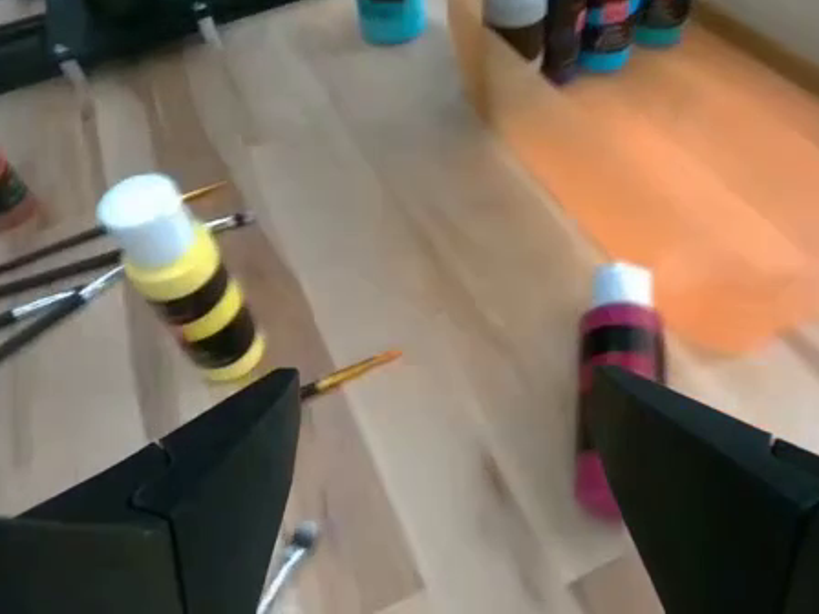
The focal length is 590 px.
**Question:** Suppose the image is cut in two down the middle and only the left piece is saved. Is the yellow bottle seen at (191, 289) in the saved piece?
(A) yes (B) no
**Answer:** (A) yes

**Question:** If someone slid the yellow bottle seen at (191, 289) farther out on the gripper's same side, would it move left or right as seen by the camera?
(A) right (B) left
**Answer:** (B) left

**Question:** Suppose a hand presses on the camera-view right side of the upright magenta bottle seen at (620, 344) and shoves it sideways; will the upright magenta bottle seen at (620, 344) go away from the gripper or toward the gripper?
(A) away from the gripper (B) toward the gripper
**Answer:** (B) toward the gripper

